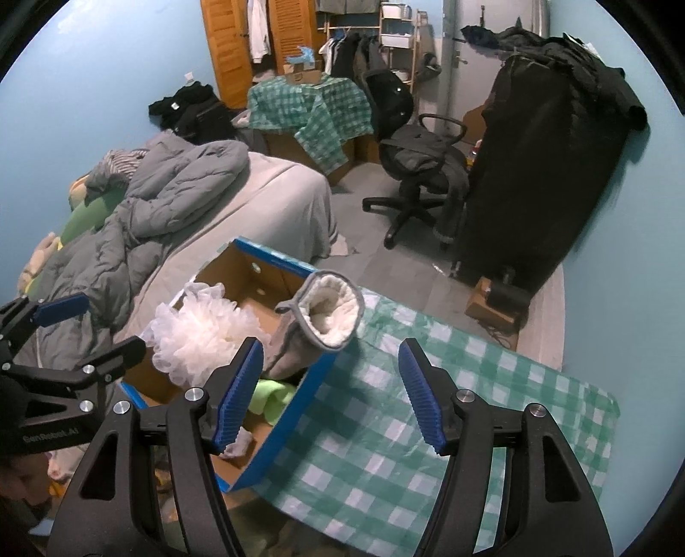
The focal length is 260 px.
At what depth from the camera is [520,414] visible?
0.07 meters

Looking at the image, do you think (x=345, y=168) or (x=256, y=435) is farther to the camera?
(x=345, y=168)

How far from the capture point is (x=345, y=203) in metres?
1.73

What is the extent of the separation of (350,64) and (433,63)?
65.3cm

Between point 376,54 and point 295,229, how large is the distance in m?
1.54

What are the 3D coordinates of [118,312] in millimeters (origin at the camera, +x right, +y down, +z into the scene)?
(-748, 120, 701)

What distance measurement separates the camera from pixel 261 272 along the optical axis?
0.46 metres

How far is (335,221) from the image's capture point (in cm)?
145.3

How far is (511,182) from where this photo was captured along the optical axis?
753 millimetres

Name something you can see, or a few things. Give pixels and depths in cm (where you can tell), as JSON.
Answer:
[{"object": "grey fleece-lined mitten", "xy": [317, 326]}, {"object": "white mesh bath pouf", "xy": [201, 334]}, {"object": "black office chair", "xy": [419, 167], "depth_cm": 106.0}, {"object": "green checked cloth", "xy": [385, 429], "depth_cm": 33.0}, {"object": "grey duvet", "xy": [141, 223], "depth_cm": 81.0}, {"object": "lime green cloth", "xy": [274, 399], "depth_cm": 33.2}]

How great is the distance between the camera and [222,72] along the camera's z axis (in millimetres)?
1693

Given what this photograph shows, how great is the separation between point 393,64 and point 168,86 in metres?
1.90

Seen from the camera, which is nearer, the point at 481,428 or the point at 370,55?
the point at 481,428

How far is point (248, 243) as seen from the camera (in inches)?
16.42

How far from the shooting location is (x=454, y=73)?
5.950 feet

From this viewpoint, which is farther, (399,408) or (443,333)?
(443,333)

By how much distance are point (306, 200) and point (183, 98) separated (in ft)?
4.50

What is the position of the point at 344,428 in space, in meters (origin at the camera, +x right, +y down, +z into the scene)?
(0.020, 0.216, 0.336)
